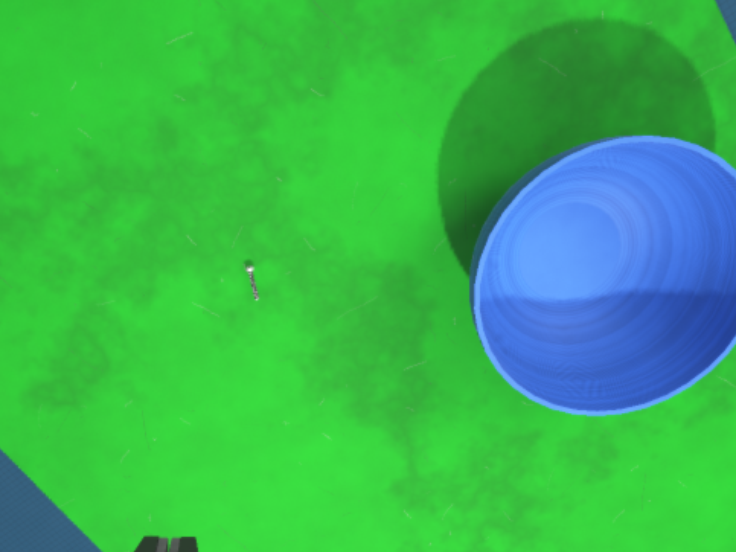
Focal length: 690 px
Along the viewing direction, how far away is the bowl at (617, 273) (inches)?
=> about 18.8 inches
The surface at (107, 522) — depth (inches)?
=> about 18.9 inches
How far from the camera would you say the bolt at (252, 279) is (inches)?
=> about 17.2 inches
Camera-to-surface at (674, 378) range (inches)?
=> about 17.4 inches
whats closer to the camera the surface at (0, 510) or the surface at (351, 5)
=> the surface at (351, 5)
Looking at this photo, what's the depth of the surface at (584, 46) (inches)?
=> about 17.0 inches
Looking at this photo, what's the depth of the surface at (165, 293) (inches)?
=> about 17.1 inches
